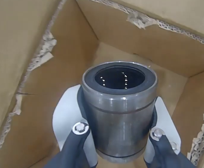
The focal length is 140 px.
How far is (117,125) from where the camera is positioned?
91mm

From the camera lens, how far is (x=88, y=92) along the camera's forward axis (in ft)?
0.29

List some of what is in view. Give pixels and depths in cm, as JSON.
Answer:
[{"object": "grey metal cylinder", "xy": [119, 120], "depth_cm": 8.8}]

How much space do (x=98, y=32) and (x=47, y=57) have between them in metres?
0.12

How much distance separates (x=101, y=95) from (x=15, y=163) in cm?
21.5

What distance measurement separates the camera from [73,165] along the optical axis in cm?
6.9

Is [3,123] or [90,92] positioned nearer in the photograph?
[90,92]

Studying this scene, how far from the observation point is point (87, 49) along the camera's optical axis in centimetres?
30.2

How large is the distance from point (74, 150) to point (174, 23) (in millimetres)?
166

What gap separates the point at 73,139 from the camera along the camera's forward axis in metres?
0.08

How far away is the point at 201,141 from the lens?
12.8 cm

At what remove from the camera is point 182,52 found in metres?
0.20

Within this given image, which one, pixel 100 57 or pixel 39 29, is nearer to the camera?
pixel 39 29

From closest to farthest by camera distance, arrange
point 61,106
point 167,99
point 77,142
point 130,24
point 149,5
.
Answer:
point 77,142 < point 61,106 < point 149,5 < point 130,24 < point 167,99

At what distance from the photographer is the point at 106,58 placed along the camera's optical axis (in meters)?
0.33

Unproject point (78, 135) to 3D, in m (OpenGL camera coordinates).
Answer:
(-0.014, -0.030, -0.084)

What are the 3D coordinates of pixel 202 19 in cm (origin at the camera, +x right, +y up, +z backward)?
(10.8, 7.1, -14.5)

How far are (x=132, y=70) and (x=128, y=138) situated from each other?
0.171 ft
